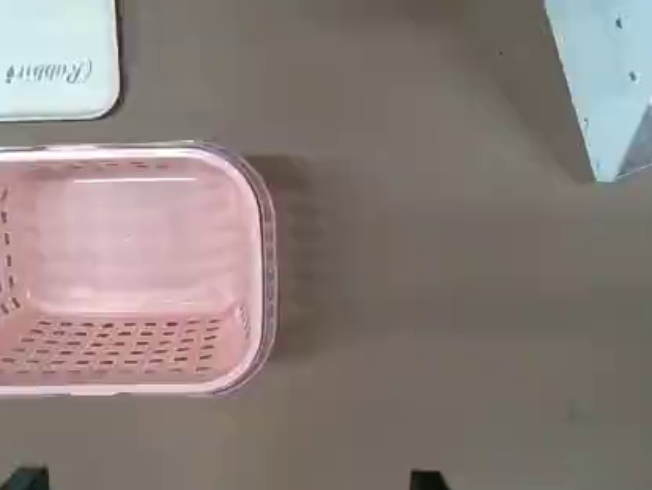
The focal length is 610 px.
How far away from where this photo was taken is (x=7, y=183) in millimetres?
570

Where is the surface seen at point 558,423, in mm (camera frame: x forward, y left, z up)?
(695, -257, -199)

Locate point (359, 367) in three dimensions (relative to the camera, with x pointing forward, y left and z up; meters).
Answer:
(0.665, -0.036, -0.134)

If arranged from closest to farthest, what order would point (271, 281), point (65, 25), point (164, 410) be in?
point (271, 281) → point (65, 25) → point (164, 410)

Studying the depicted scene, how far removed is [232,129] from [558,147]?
330mm

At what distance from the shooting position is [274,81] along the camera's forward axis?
0.613m

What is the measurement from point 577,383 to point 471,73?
35.3 cm

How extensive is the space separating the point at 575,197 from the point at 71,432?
1.959 feet

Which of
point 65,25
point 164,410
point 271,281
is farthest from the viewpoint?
point 164,410

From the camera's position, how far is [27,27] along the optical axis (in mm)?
581

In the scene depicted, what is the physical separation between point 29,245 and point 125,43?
22.7 cm

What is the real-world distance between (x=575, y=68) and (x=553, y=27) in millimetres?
48

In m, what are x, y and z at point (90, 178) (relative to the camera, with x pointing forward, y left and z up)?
(0.606, 0.240, 0.067)

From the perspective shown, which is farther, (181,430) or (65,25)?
(181,430)

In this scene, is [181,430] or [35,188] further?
[181,430]

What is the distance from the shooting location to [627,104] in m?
0.551

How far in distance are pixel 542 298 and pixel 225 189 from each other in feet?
1.160

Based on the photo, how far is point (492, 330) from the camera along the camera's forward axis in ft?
2.203

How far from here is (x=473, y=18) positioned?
62.2 centimetres

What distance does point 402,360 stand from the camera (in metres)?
0.668

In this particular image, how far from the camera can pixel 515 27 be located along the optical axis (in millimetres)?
627

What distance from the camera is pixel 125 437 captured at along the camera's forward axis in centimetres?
65.4

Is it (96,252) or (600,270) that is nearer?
(96,252)
